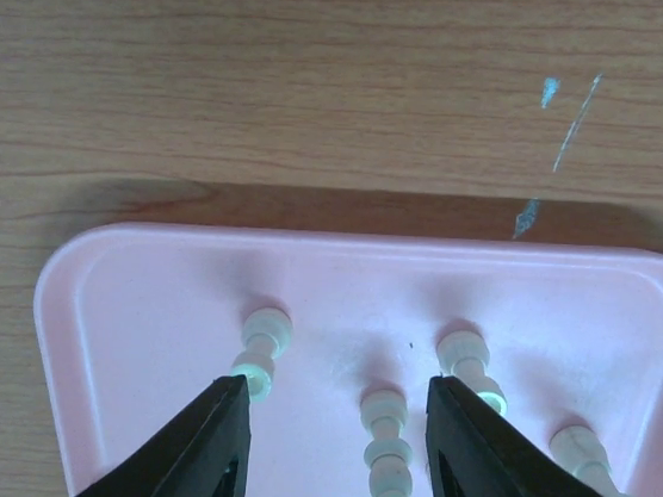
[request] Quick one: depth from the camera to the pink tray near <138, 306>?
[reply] 16.2 cm
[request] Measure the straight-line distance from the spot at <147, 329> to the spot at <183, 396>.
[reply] 3.0 cm
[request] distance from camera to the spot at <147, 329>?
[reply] 16.5 cm
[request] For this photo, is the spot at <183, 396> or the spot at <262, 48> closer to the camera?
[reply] The spot at <262, 48>
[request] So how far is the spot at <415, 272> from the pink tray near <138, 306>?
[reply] 9.5 cm
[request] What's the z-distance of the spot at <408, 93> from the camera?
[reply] 13.5 cm
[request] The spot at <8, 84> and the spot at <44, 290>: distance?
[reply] 6.4 cm
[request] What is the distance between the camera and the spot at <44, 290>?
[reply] 14.9 cm
